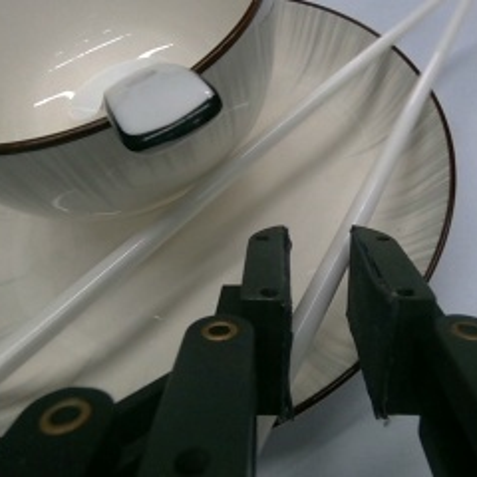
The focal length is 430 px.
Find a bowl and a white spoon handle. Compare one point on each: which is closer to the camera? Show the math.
Bowl: pixel (50, 169), depth ≈ 9.9 cm
White spoon handle: pixel (158, 106), depth ≈ 7.1 cm
Comparison: 7.1 < 9.9
Closer to the camera: white spoon handle
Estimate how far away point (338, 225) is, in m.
0.15
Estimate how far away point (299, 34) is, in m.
0.18
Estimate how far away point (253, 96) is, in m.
0.12
